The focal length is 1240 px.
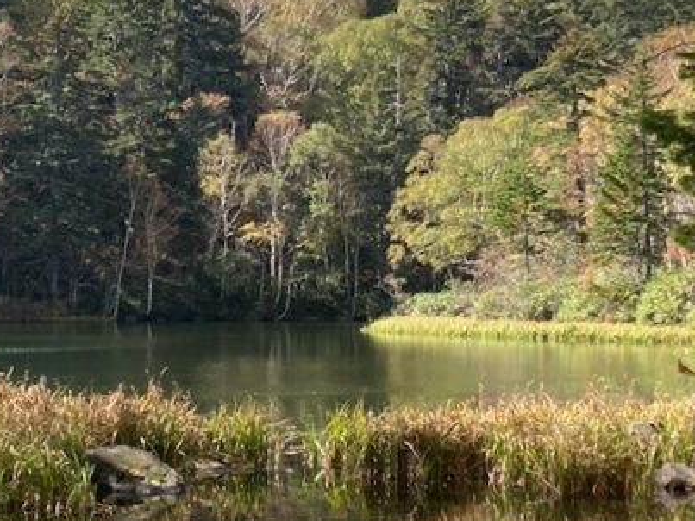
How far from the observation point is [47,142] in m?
47.6

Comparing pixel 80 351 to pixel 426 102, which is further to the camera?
pixel 426 102

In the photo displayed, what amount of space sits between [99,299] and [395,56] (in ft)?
55.8

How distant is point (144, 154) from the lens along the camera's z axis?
48084 millimetres

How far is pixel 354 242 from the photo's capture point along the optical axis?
48.6 m

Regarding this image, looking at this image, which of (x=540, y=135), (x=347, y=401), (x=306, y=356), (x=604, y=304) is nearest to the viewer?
(x=347, y=401)

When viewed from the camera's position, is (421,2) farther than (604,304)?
Yes

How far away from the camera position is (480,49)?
53.9 meters

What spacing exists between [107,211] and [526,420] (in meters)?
37.7

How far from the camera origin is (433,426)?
12.1m

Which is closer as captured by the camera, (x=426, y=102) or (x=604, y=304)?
(x=604, y=304)

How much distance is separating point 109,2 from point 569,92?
20212 millimetres

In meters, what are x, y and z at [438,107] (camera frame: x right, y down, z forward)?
(3.86, -6.45, 51.85)

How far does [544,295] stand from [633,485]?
27.4 m

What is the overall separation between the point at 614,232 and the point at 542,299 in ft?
11.7

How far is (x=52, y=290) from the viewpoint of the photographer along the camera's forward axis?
48706 millimetres

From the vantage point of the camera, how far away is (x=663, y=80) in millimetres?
37227

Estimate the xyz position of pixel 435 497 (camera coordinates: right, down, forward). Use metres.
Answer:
(0.82, 2.20, 11.62)

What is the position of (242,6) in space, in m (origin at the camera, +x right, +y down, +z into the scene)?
(-5.21, -12.63, 60.92)

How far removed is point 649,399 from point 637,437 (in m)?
5.29

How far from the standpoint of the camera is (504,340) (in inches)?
1390

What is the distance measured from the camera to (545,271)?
4068 cm

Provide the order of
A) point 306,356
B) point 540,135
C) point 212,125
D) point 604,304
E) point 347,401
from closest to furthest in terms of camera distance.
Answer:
point 347,401 → point 306,356 → point 604,304 → point 540,135 → point 212,125
